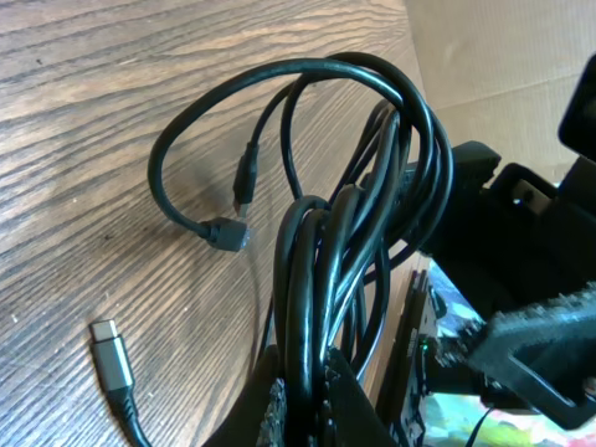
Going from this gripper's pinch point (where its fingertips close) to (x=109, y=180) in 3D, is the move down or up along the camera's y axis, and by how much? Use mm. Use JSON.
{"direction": "up", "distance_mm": 53}

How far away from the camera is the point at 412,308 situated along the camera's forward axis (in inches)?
20.24

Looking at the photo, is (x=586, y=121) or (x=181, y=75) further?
(x=181, y=75)

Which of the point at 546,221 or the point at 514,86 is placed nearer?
the point at 546,221

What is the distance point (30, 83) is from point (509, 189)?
0.218 m

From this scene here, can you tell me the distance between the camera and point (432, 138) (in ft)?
0.457

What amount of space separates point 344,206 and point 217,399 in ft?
0.551

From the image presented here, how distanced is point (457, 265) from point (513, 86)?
2.377 feet

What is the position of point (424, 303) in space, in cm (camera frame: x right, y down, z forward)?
(16.2, 10.3, 51.4)

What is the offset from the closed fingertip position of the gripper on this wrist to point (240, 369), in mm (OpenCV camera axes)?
(-36, 52, 144)

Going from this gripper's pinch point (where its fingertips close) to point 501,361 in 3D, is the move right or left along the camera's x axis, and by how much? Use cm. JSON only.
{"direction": "right", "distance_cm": 6.3}

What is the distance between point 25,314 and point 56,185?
4.9 cm

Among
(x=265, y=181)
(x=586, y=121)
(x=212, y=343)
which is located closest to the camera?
(x=586, y=121)

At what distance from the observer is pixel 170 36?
22.2cm

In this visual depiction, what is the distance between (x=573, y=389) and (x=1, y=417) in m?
0.197

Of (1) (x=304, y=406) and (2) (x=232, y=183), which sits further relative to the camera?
(2) (x=232, y=183)

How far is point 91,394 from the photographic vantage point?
0.529 feet

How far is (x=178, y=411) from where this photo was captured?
19.6 cm

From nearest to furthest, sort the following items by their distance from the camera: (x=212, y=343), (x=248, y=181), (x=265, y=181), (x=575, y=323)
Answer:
(x=575, y=323) → (x=212, y=343) → (x=248, y=181) → (x=265, y=181)

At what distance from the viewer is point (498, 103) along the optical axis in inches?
31.71

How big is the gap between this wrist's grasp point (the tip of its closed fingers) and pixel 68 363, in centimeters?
10.9

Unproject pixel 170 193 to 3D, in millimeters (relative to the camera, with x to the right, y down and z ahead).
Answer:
(-65, -16, 209)

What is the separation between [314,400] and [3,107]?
149 millimetres

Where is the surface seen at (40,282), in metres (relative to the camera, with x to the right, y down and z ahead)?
(-0.094, 0.022, 0.150)

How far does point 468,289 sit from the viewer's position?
0.663 feet

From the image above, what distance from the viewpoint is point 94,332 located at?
0.165 m

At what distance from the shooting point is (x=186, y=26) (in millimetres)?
234
